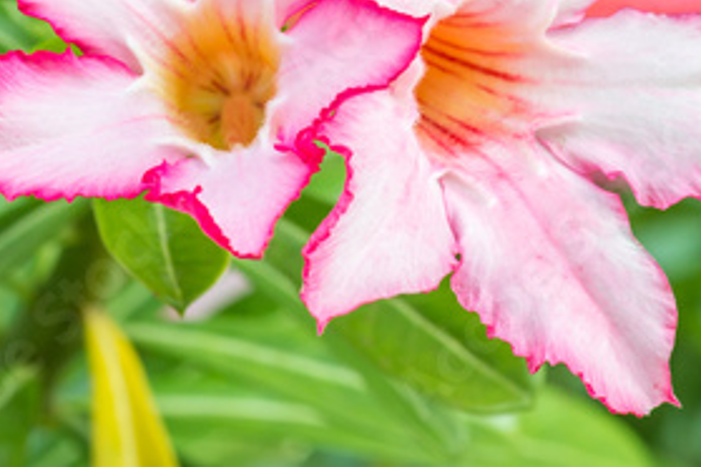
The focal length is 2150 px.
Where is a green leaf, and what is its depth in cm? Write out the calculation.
Pixel: (410, 337)
Edge pixels: (239, 262), (533, 400)
Apparent span = √((533 - 239)² + (400 - 262)²) = 325 px
Actual span ≈ 4.0 cm
Depth = focal length × actual span / apparent span = 2150 × 4.0 / 325 = 26.5 cm
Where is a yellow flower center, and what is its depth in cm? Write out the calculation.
Pixel: (219, 79)
Edge pixels: (219, 16), (222, 149)
Apparent span = √((222 - 219)² + (149 - 16)²) = 133 px
Actual span ≈ 1.4 cm
Depth = focal length × actual span / apparent span = 2150 × 1.4 / 133 = 22.6 cm
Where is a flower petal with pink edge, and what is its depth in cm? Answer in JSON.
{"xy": [677, 106], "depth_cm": 21.5}
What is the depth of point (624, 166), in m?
0.214
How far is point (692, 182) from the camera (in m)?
0.213
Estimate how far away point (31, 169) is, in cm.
19.9
